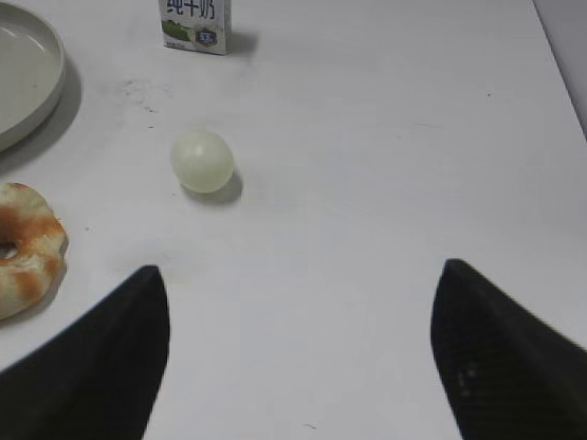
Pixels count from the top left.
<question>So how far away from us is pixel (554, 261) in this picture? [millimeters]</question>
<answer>It's about 390 mm away.</answer>
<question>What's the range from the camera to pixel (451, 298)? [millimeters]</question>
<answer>The depth is 109 mm.</answer>
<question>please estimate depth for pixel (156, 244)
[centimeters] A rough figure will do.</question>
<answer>Close to 39 cm.</answer>
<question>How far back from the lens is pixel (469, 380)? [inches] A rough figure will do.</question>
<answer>Roughly 4 in.</answer>
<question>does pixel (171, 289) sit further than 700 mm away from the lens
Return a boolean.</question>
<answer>False</answer>
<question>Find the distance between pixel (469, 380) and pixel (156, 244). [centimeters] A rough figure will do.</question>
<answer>Close to 32 cm.</answer>
